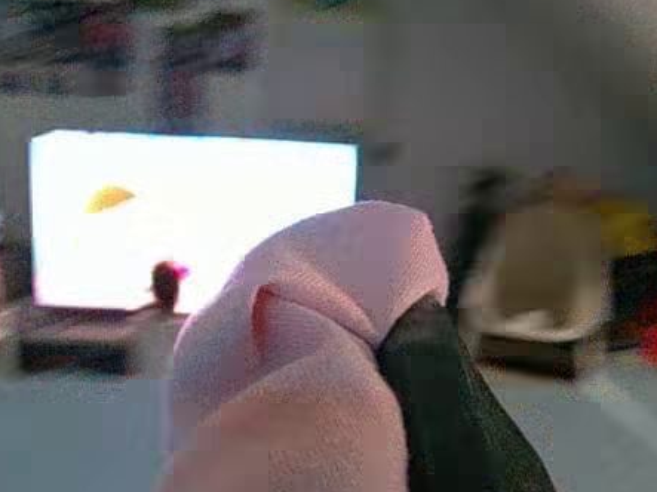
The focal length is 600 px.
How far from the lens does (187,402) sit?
0.260ft

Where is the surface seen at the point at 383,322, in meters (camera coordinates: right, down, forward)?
(0.007, 0.010, 0.080)

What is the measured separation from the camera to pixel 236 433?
6.3 centimetres

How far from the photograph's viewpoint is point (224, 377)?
7.7 cm

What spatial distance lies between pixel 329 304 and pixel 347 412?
0.020m

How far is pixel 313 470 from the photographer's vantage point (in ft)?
0.183

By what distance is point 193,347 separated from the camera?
0.270ft

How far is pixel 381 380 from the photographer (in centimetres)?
7.1

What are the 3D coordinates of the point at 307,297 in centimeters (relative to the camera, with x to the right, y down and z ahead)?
(-0.3, 0.7, 7.9)

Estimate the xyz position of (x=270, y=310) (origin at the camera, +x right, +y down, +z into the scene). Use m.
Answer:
(-0.008, 0.009, 0.079)

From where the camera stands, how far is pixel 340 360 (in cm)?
6.9

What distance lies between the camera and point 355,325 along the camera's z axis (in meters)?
0.077

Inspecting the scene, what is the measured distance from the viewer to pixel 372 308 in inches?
3.19
